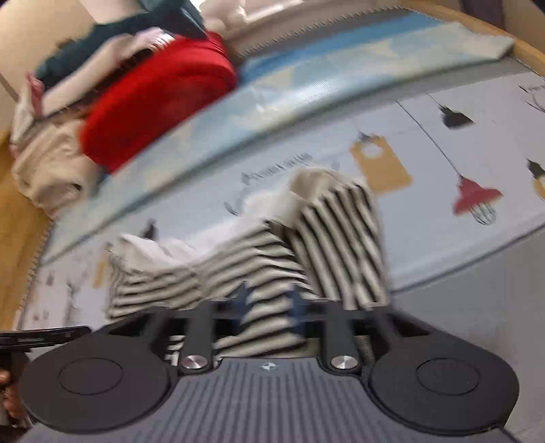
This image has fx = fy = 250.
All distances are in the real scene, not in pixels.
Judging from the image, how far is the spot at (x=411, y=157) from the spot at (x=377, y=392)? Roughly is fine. 15 inches
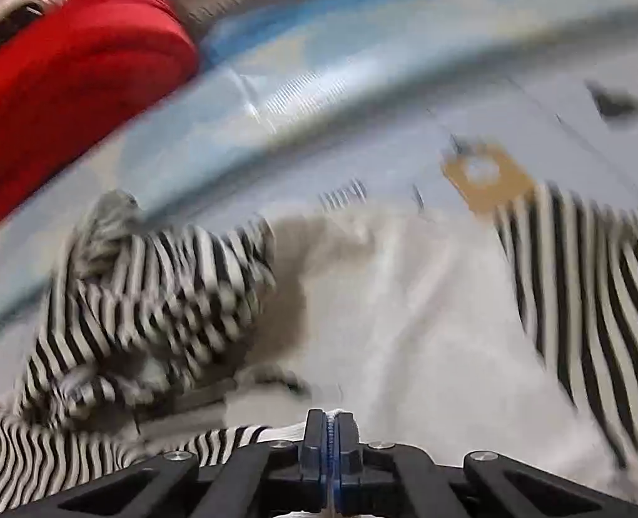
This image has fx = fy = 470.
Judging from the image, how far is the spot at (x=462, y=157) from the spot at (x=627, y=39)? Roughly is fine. 13 inches
